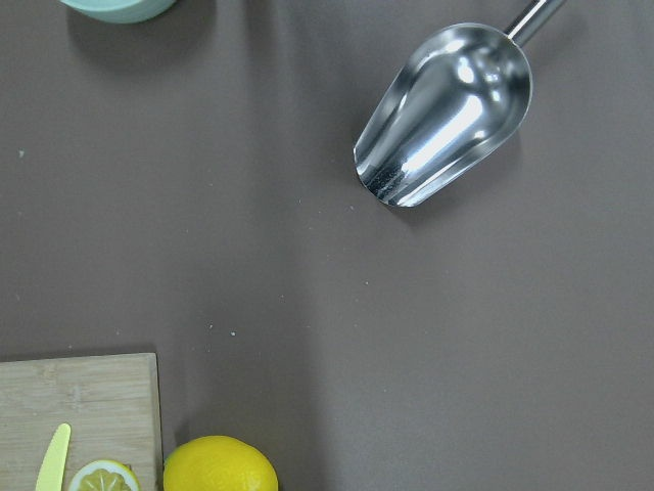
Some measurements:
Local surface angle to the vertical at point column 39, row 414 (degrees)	89°
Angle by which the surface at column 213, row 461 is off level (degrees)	47°
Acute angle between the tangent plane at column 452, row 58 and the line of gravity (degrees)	72°
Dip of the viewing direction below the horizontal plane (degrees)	84°
